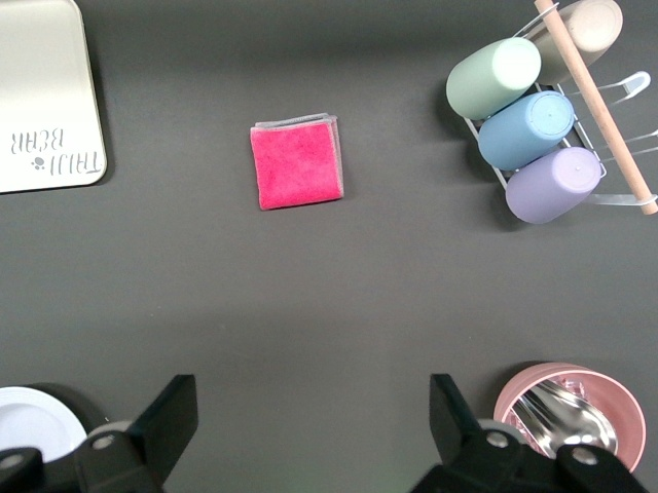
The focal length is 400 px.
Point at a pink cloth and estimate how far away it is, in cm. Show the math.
Position in the image: (298, 149)
Endpoints: (292, 120), (303, 203)
Size in the image = sqrt((303 - 292)^2 + (203 - 120)^2) = 84 px
Real size ≈ 11.9 cm
Distance = focal length * real size / size in the image = 400 * 11.9 / 84 = 56.7 cm
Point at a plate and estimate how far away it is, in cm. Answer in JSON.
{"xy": [35, 420], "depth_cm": 64.3}
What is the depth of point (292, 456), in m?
0.648
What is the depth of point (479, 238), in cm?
58.9
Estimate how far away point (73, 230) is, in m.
0.607
